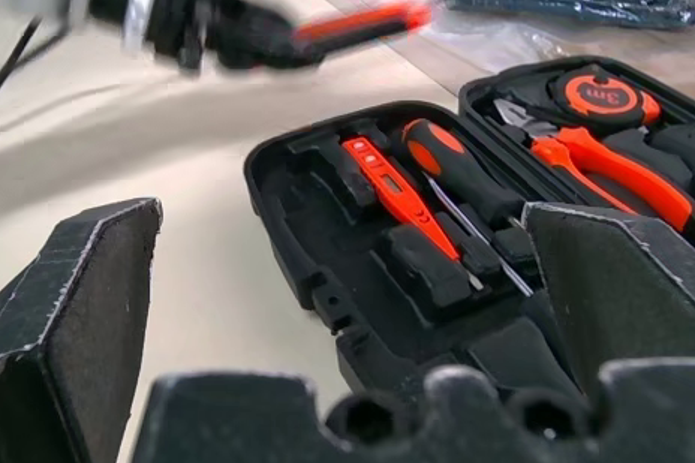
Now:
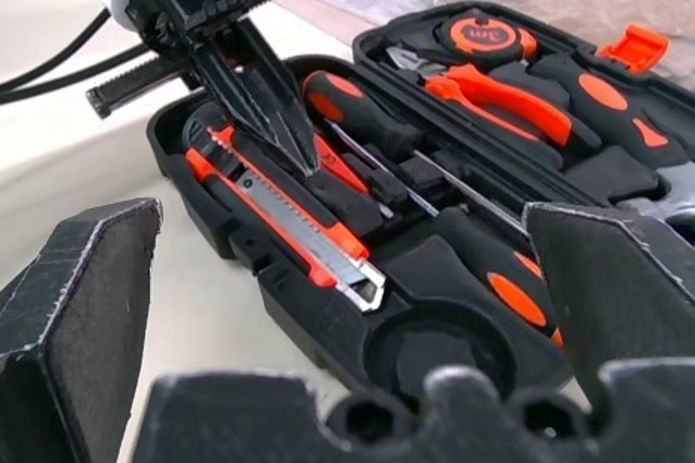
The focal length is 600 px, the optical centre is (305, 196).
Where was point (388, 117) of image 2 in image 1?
[489, 178]
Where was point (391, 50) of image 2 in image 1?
[499, 102]
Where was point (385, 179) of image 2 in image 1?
[478, 246]
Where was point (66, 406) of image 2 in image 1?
on the gripper
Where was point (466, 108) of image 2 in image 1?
[574, 178]
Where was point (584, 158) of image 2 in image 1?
out of view
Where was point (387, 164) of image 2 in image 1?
[482, 229]
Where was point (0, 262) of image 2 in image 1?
hidden
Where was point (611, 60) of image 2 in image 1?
out of view
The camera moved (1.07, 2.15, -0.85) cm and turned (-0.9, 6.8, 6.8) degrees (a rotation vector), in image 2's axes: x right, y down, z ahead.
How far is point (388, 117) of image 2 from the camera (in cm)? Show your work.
In image 1: (489, 178)
Lens distortion: small
Without the rotation = (489, 178) rotated by (0.9, -6.8, -6.8) degrees = (410, 152)
Disparity in y = 152 - 117 = 35 px
Pixels from centre = 152 - 196 = -44 px
Depth = (focal length * move down - pixels from centre * move ahead) / disparity = (600 * 2.15 - (-44) * (-0.85)) / 35 = (1290 - 37.4) / 35 = 1252.6 / 35 = 35.8 cm
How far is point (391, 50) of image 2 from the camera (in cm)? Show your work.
In image 1: (499, 102)
Lens distortion: small
Without the rotation = (499, 102) rotated by (0.9, -6.8, -6.8) degrees = (411, 78)
Disparity in y = 78 - 50 = 28 px
Pixels from centre = 78 - 196 = -118 px
Depth = (focal length * move down - pixels from centre * move ahead) / disparity = (600 * 2.15 - (-118) * (-0.85)) / 28 = (1290 - 100.3) / 28 = 1189.7 / 28 = 42.5 cm
